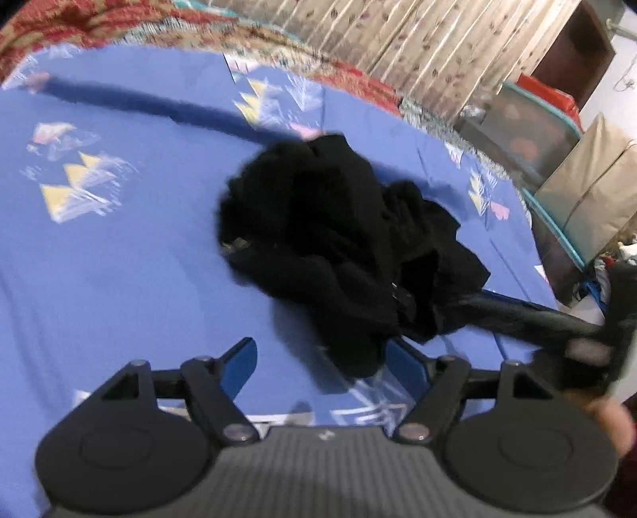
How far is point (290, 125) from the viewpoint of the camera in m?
0.48

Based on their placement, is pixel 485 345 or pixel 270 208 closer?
pixel 270 208

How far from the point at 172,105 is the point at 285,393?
0.47 meters

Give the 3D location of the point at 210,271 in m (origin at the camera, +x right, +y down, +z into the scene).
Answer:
(-0.105, -0.003, 0.257)

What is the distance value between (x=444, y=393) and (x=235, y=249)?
0.813 feet

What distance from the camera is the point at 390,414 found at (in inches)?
9.42

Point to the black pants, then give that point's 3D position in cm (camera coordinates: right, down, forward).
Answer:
(339,247), at (1.3, -2.6, 28.5)

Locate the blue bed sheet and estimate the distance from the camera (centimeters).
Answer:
[119, 259], 21.1 centimeters

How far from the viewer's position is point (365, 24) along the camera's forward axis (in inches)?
37.21

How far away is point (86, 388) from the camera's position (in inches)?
5.43

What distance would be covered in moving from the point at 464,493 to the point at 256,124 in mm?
527

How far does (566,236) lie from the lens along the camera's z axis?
2.368 feet

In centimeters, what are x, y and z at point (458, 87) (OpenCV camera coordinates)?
(68.2, -96.0, 119.1)

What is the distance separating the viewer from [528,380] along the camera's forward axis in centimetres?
7.7

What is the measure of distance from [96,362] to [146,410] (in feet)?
0.48

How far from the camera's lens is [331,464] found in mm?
51

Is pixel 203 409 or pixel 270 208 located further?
pixel 270 208

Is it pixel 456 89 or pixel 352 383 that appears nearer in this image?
pixel 352 383

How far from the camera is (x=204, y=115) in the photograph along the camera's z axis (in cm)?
41.7
